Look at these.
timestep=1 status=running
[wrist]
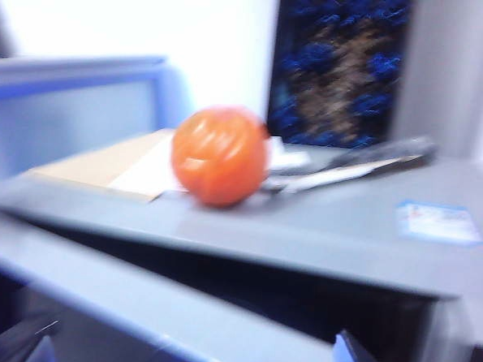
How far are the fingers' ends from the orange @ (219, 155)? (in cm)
16.9 cm
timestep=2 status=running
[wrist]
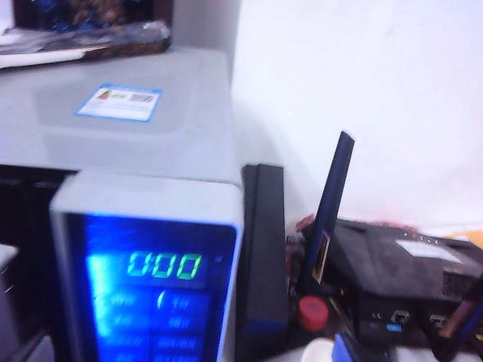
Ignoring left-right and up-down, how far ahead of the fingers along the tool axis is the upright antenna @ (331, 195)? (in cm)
27.3 cm
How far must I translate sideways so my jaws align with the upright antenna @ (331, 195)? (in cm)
Right by 11.3 cm
